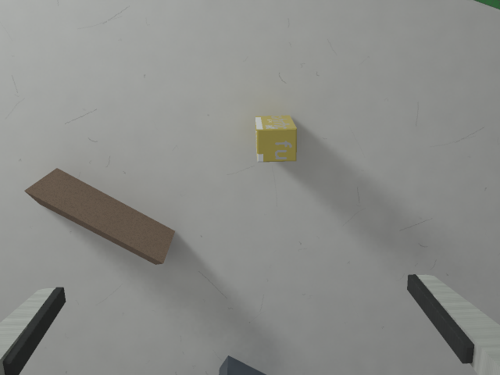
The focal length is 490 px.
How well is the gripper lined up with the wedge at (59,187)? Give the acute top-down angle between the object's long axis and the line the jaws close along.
About 32°

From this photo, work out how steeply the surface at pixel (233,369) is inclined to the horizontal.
About 90°

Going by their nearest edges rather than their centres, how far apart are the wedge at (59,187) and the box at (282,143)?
About 0.099 metres

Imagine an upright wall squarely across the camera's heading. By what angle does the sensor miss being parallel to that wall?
About 73°

